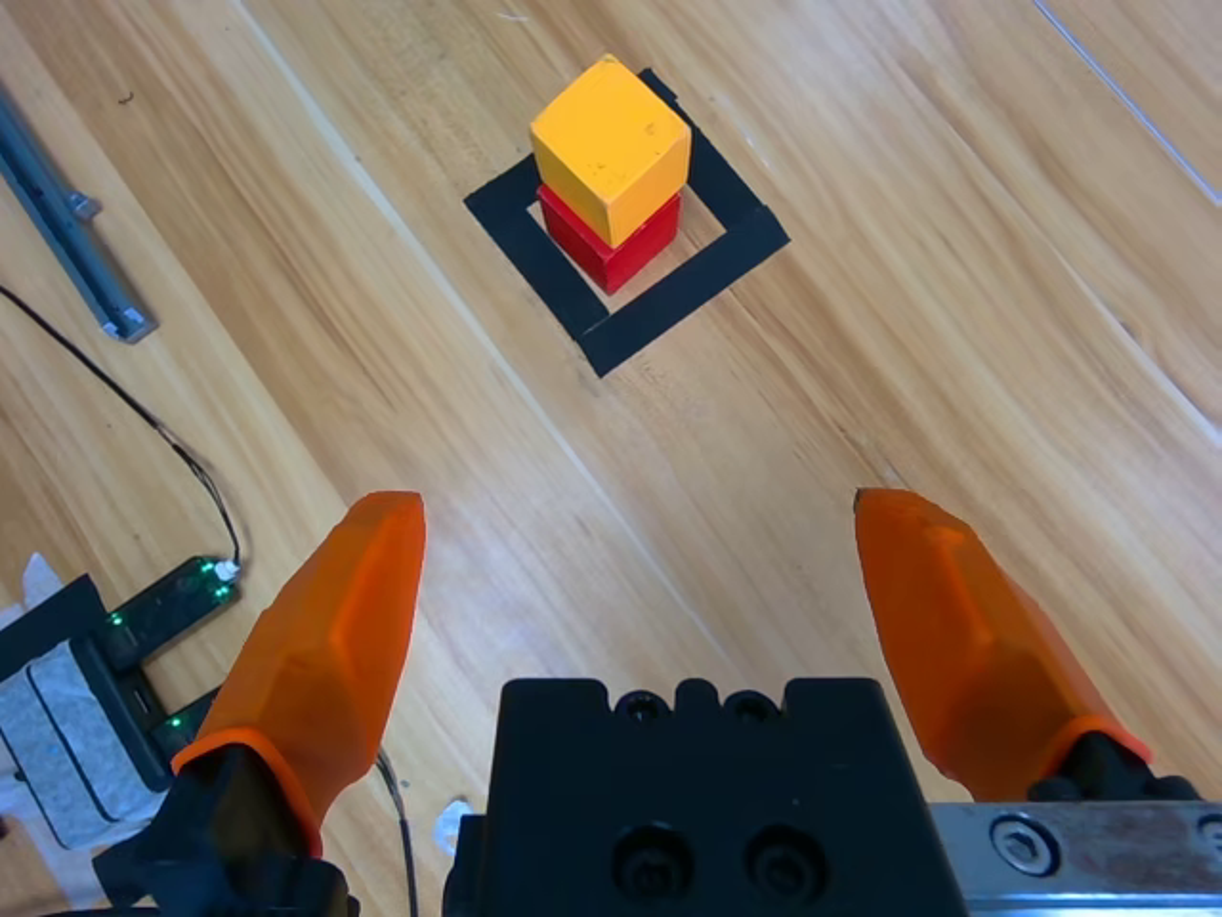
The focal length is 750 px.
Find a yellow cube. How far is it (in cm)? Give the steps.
Pixel: (613, 151)
Edge pixels: (558, 96), (663, 201)
Size in pixels = sqrt((663 - 558)^2 + (201 - 96)^2) = 148 px
True size: about 5.1 cm
Distance from the camera = focal length * true size / size in pixels = 750 * 5.1 / 148 = 25.8 cm
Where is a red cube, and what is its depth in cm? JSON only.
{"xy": [613, 266], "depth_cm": 29.7}
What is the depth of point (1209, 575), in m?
0.30
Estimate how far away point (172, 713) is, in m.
0.31
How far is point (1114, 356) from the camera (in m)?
0.31
